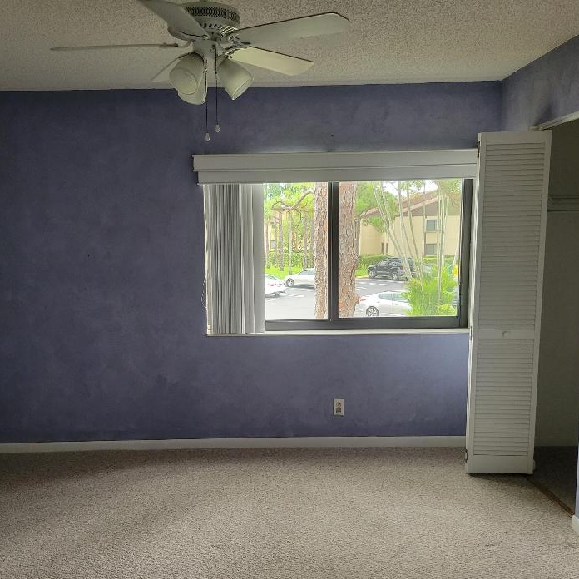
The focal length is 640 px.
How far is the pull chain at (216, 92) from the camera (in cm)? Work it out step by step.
Endpoints: (217, 51), (217, 133)
Actual size ≈ 28.9 cm
Apparent size = 133 - 51 = 82 px
Depth = focal length × actual size / apparent size = 640 × 28.9 / 82 = 225.6 cm
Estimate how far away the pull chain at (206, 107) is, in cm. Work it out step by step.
Endpoints: (206, 70), (206, 141)
Actual size ≈ 25.1 cm
Apparent size = 141 - 70 = 71 px
Depth = focal length × actual size / apparent size = 640 × 25.1 / 71 = 226.3 cm
